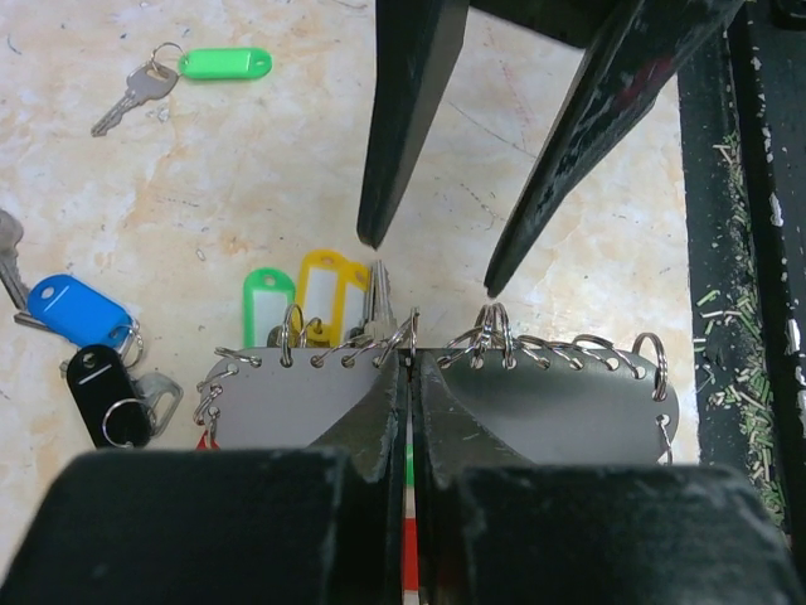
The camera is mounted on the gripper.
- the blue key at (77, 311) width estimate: 22 mm
